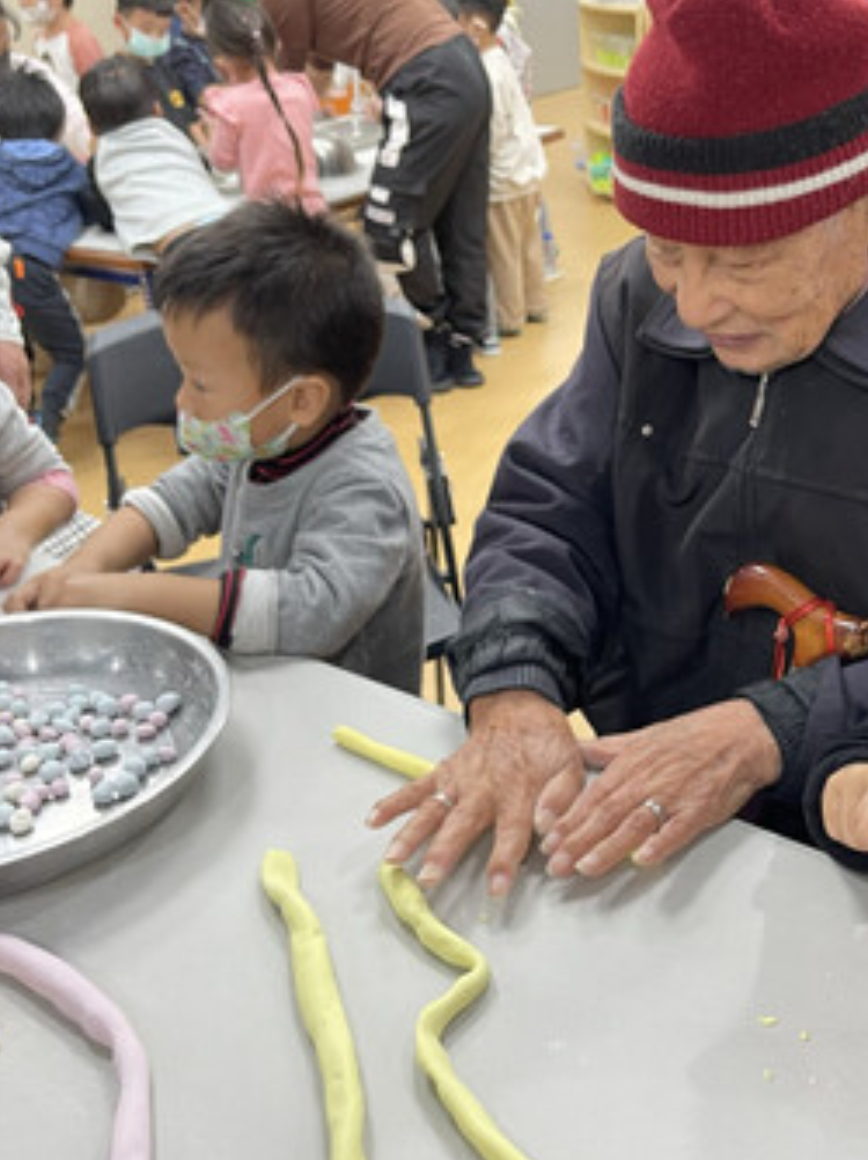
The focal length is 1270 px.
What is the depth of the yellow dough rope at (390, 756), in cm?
126.8
